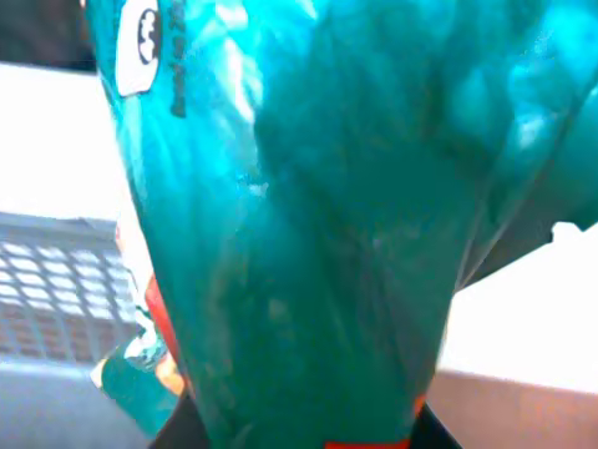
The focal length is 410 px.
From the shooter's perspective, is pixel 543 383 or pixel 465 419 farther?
pixel 543 383

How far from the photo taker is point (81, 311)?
511 mm

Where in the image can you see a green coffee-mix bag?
(328, 212)

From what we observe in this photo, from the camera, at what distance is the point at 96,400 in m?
0.529

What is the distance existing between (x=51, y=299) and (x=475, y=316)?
561 mm

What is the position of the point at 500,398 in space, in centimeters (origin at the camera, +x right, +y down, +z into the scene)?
(31.4, 27.1, 61.8)

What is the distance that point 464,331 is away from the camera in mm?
592

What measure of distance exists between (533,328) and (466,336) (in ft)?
0.306

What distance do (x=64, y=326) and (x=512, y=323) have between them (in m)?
0.610

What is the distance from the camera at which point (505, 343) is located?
59.7 centimetres

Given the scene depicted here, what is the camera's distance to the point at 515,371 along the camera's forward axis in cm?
63.6

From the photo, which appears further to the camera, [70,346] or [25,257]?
[70,346]

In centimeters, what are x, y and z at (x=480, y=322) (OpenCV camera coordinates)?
(26.3, 14.2, 57.6)

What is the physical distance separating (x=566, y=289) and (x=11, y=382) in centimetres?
73.8

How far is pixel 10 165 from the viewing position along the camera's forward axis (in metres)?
0.476

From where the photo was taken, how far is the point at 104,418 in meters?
0.514

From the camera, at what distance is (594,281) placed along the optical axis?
0.504m

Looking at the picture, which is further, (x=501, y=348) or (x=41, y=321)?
(x=501, y=348)
